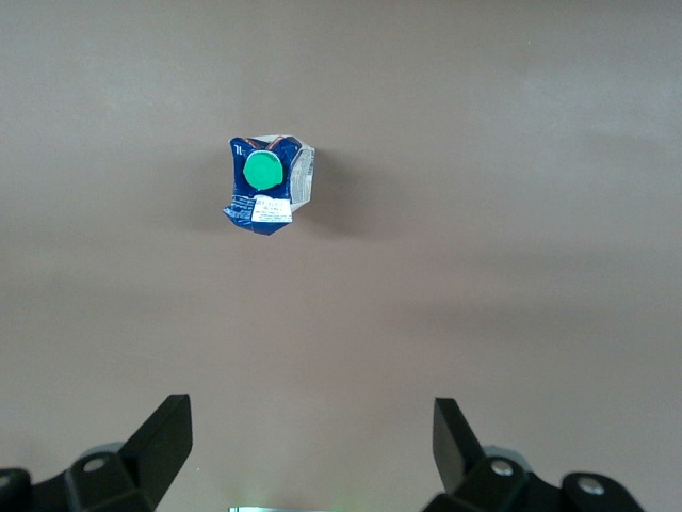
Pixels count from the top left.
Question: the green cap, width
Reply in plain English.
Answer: Approximately 3.5 cm.

